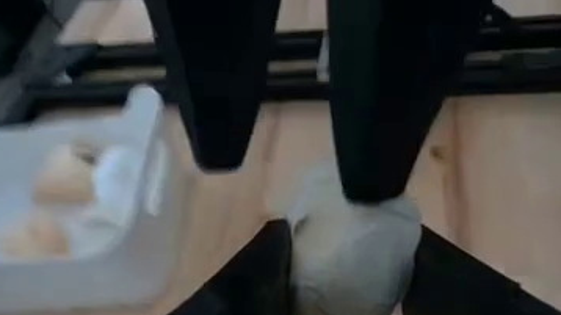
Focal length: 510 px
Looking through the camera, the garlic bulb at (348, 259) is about 8.6 cm away.
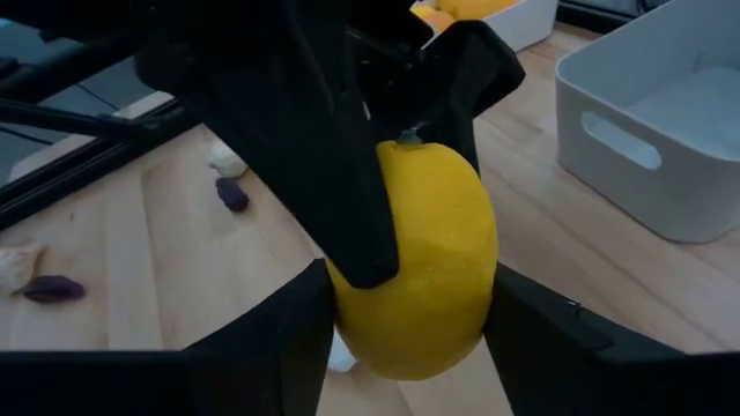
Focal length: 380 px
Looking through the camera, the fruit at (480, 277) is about 9.0 cm away.
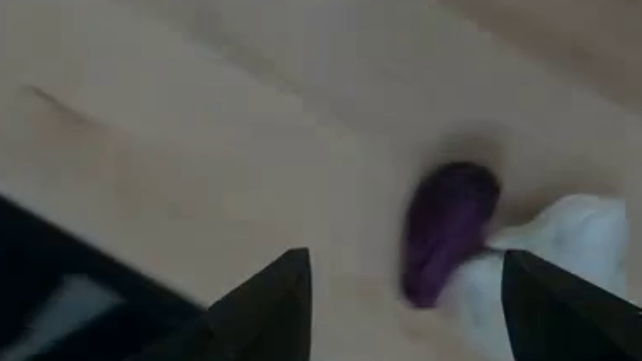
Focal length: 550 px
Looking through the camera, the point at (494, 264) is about 16.1 cm away.
